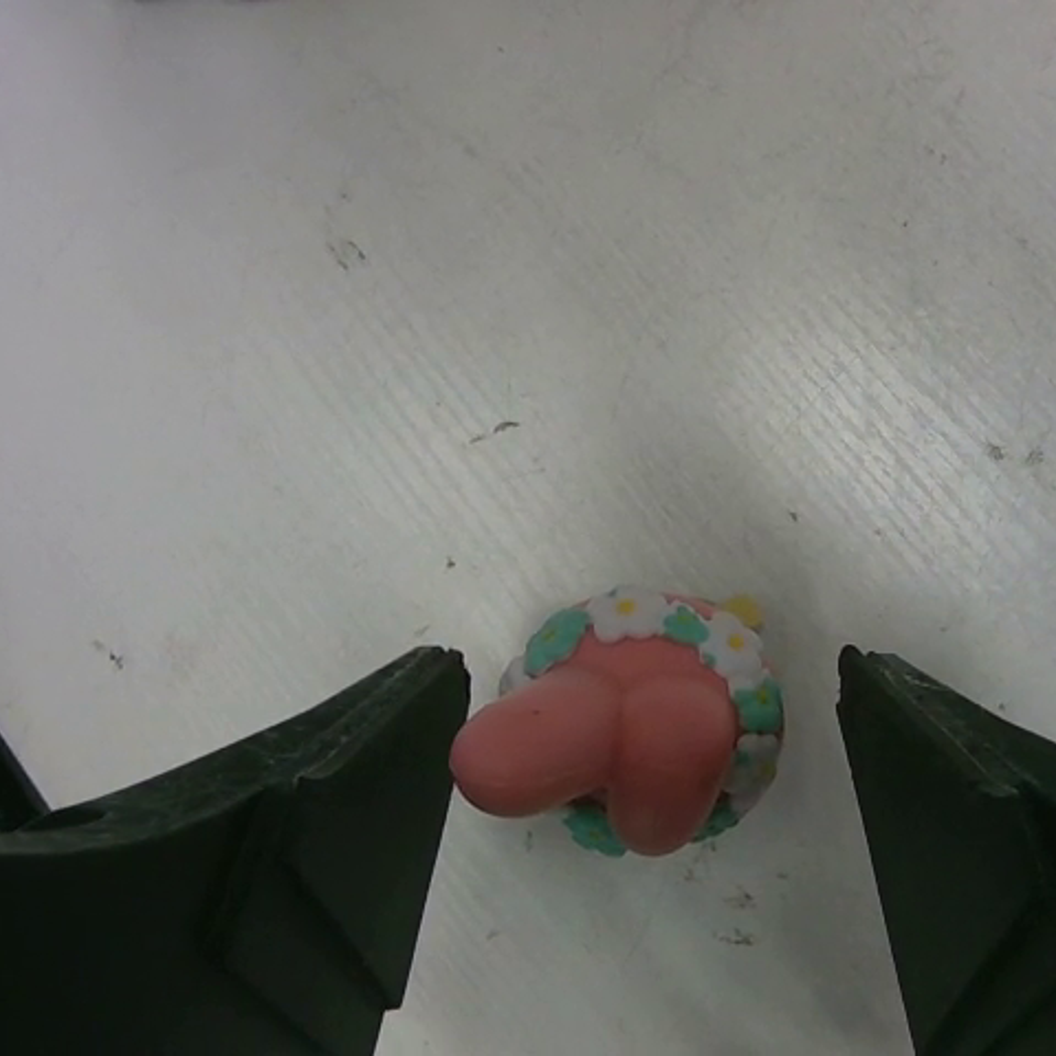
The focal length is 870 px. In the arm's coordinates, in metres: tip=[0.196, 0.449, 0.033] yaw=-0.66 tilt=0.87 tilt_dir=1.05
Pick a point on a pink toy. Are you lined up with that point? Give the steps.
Pink toy: at (632, 720)
Going straight down, the gripper lands at: (638, 634)
Offset right in the picture ~ 0.005 m
Offset up in the picture ~ -0.006 m
Picture right, in the arm's axes = (cos(yaw), sin(yaw)) = (cos(-0.66), sin(-0.66)) = (0.790, -0.613)
Picture up, in the arm's axes = (-sin(yaw), cos(yaw)) = (0.613, 0.790)
Move = offset right * picture right + offset up * picture up = 0.005 * (0.790, -0.613) + (-0.006) * (0.613, 0.790) = (0.000, -0.008) m
Target = tip + move = (0.196, 0.449) + (0.000, -0.008) = (0.196, 0.441) m
Length of the move = sqrt(0.000**2 + (-0.008)**2) = 0.008 m
Lined up (within 0.02 m)? 0.008 < 0.02, so yes
